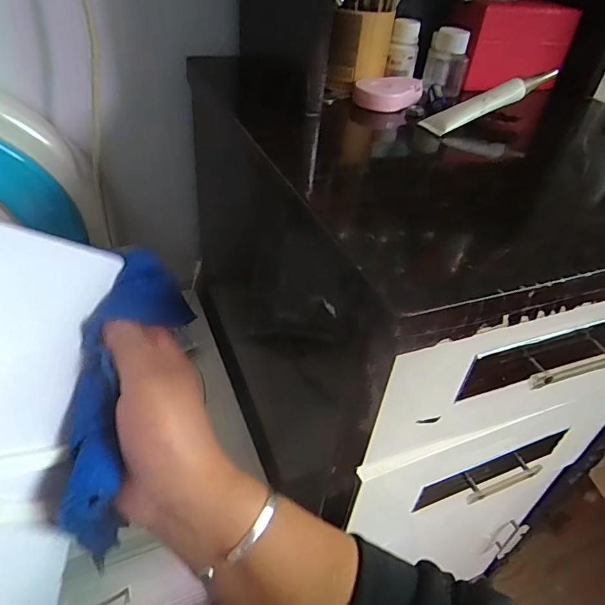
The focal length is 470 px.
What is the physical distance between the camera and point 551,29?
1.614 feet

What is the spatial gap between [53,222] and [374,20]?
38.8 cm

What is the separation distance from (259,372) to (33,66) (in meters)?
0.43

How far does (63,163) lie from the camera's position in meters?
0.50

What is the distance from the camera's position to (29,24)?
0.45 m

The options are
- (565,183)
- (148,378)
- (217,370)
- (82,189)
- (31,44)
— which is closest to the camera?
(148,378)

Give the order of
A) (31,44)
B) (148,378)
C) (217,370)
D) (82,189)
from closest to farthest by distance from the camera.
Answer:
(148,378) → (31,44) → (82,189) → (217,370)

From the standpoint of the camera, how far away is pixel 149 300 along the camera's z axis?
0.30 meters

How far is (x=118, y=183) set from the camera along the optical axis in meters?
0.59

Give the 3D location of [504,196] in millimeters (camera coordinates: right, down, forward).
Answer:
(290, -151, 676)

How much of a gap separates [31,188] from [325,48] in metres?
0.34

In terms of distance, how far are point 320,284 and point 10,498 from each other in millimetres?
403

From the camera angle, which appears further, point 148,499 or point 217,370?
point 217,370

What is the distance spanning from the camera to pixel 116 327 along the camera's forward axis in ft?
0.90

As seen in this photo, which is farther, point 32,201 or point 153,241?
point 153,241

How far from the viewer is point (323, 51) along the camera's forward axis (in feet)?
1.18

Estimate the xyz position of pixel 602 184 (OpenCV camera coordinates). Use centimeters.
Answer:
(39.9, -15.7, 62.9)

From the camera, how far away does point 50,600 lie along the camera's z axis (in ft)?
0.89

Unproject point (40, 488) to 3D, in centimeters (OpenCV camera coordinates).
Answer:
(-14.1, 10.0, 25.5)

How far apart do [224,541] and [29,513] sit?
104mm

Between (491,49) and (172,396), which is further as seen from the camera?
(491,49)

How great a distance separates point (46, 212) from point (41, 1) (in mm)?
200

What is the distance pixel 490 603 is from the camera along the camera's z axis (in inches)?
10.63
